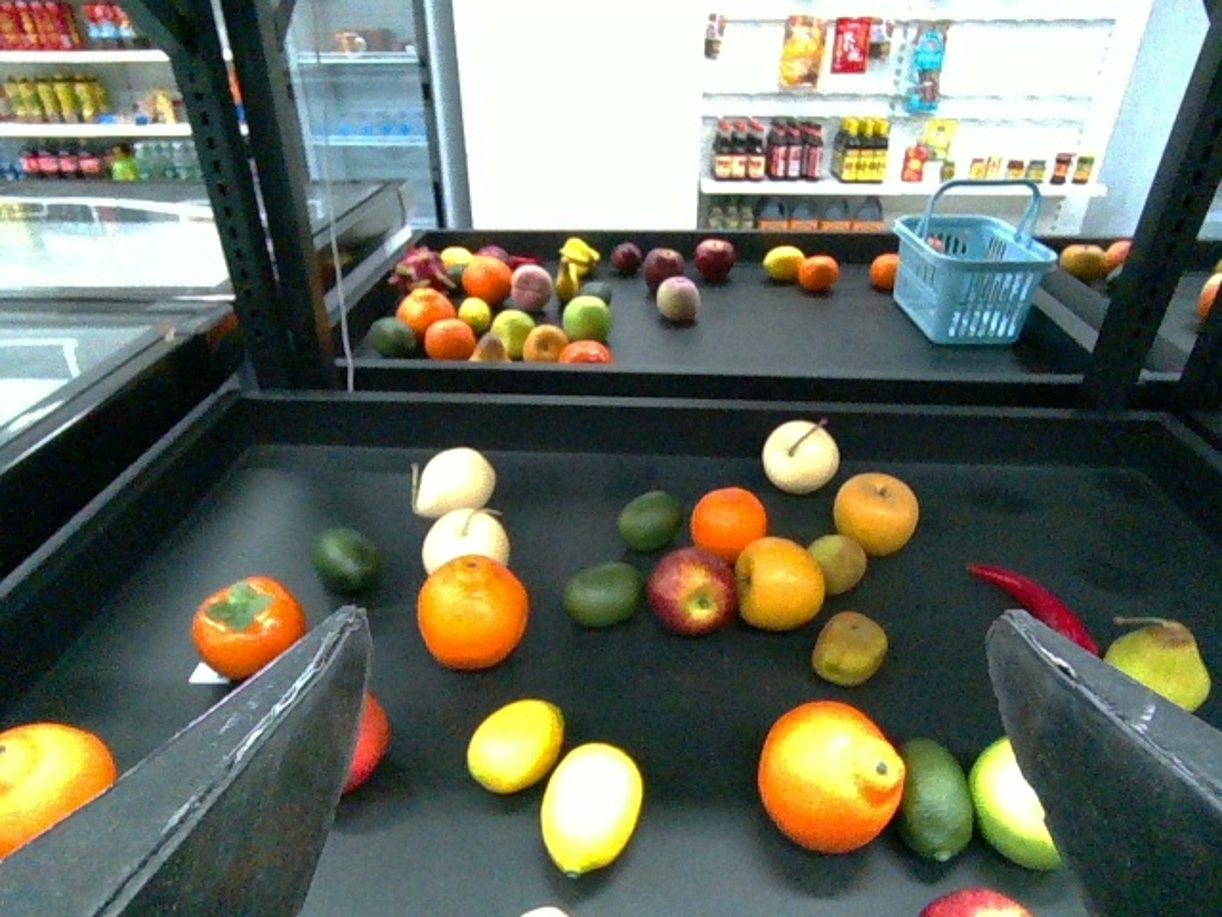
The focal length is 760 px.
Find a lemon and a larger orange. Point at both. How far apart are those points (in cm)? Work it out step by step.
Lemon: pixel (594, 809), depth ~ 51.1 cm
Larger orange: pixel (831, 774), depth ~ 50.2 cm
Offset across the image ~ 15.9 cm
Depth offset = 51.1 - 50.2 = 0.9 cm
Straight-line distance = sqrt(offset across the image**2 + depth offset**2) = sqrt(15.9**2 + 0.9**2) = 15.9 cm
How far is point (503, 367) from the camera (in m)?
1.126
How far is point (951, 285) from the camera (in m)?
1.299
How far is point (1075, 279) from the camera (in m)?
1.565
